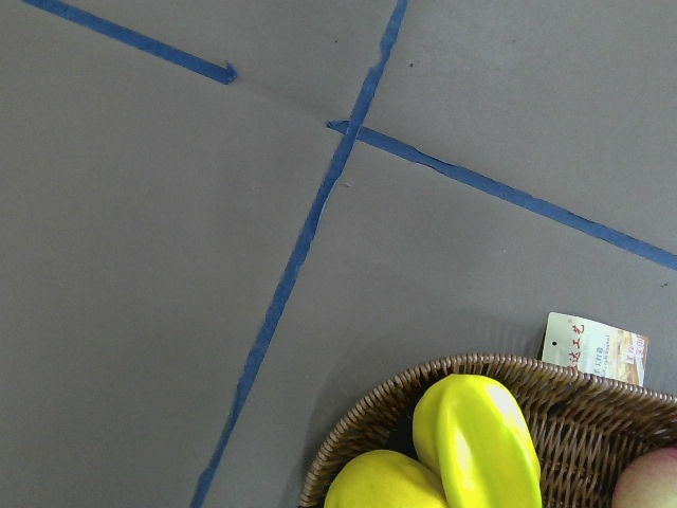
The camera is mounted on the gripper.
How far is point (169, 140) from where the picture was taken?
335 mm
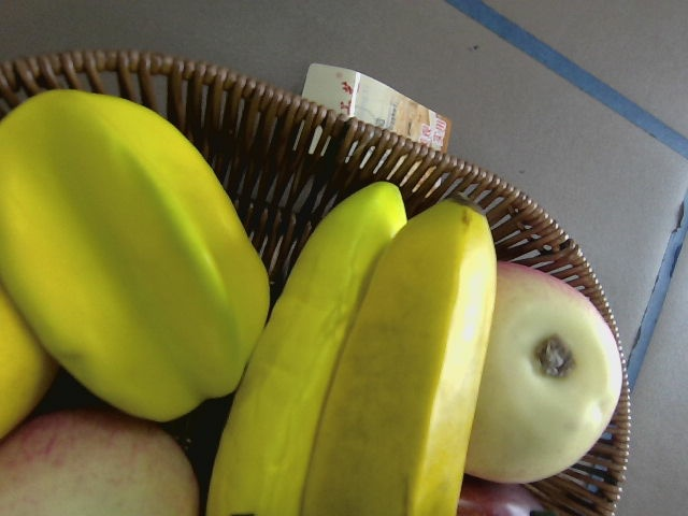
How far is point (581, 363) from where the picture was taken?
160 mm
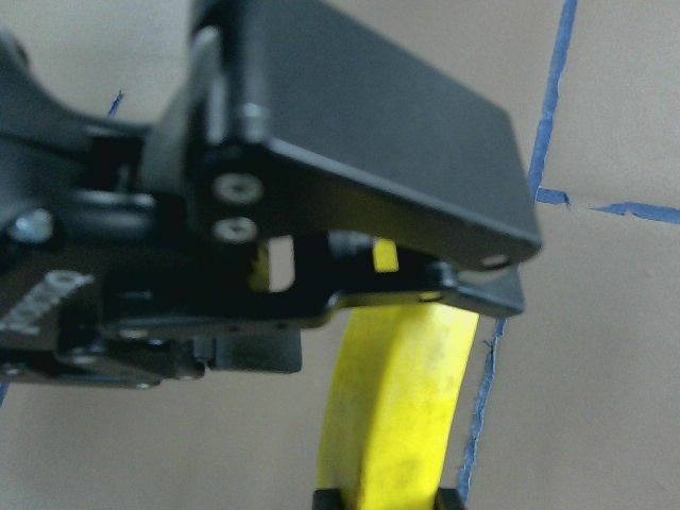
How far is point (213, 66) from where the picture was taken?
70 mm
